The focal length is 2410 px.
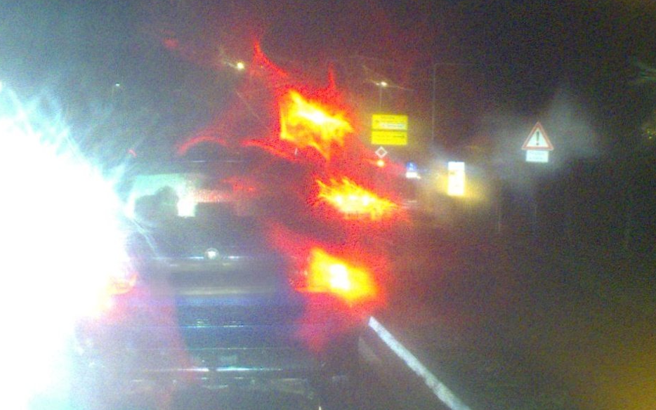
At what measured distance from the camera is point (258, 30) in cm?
1382

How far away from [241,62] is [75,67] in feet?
3.13

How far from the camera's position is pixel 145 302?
13.7 m

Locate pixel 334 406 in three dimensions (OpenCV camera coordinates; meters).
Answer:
(0.04, 1.15, 13.82)

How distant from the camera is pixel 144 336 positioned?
13690 mm

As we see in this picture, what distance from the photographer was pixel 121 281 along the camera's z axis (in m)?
13.8

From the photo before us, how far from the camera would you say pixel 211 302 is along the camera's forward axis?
1374 centimetres

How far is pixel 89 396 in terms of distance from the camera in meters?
13.7

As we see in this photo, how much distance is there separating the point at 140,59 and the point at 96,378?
5.99 ft

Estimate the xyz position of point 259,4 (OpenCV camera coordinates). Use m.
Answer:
(-0.39, -1.14, 13.75)

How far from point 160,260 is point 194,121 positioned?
818 millimetres

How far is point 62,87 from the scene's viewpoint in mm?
13846

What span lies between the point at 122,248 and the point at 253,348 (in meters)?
0.94

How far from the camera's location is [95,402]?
1371 cm

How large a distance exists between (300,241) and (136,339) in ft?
3.58

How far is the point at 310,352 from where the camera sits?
13772 millimetres

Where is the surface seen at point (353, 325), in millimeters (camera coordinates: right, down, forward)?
(146, 686, 13809)

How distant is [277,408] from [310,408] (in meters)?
0.19
